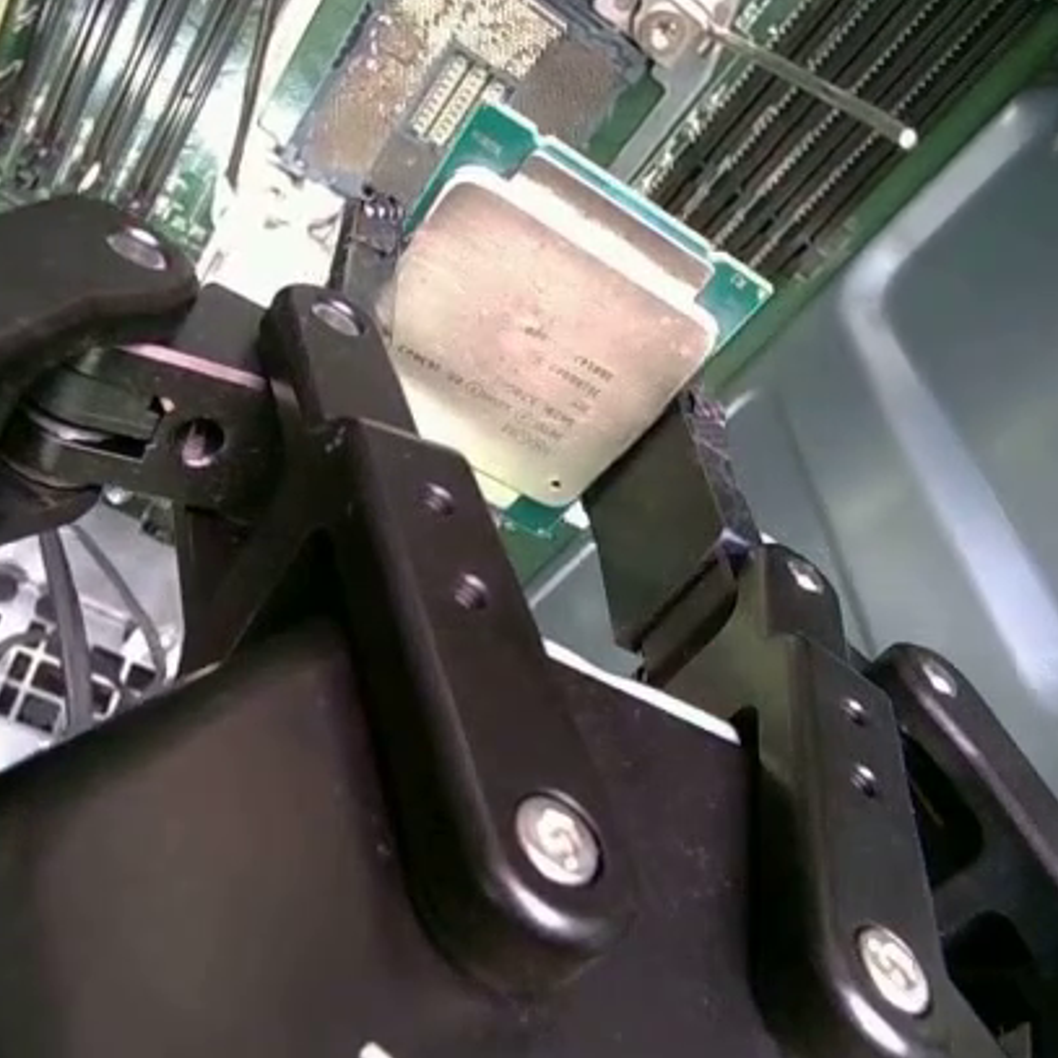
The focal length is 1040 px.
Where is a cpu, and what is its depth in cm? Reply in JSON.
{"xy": [560, 331], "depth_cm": 14.4}
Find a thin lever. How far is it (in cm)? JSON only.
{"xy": [807, 84], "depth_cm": 16.2}
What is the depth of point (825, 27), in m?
0.196
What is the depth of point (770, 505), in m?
0.220
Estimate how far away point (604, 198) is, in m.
0.138
